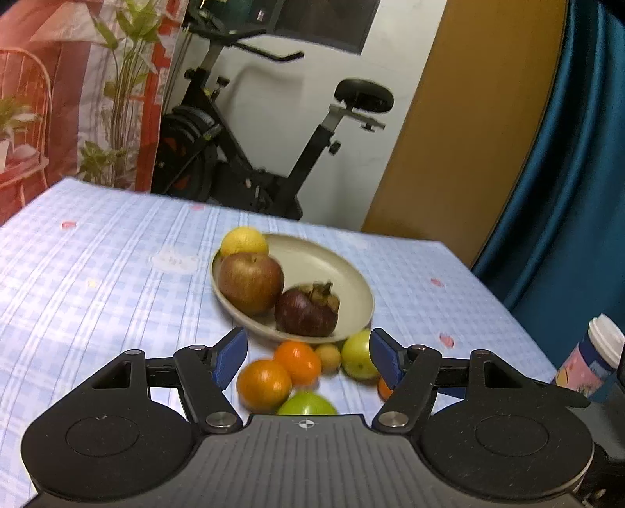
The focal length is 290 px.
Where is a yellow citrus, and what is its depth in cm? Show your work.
Location: (245, 241)
Opposite edges: (221, 242), (265, 239)
Apparent size = √((265 - 221)² + (242 - 239)²) = 44 px
Real size ≈ 5.0 cm
Depth = focal length · real size / apparent size = 290 · 5.0 / 44 = 33.0 cm
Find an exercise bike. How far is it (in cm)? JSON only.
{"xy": [308, 160], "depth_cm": 99.0}
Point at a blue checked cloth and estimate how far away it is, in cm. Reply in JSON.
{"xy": [98, 274], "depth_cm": 26.5}
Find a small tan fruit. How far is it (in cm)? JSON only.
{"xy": [328, 356], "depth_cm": 25.1}
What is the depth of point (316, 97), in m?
1.14
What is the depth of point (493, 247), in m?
0.62
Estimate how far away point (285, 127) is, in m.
1.24
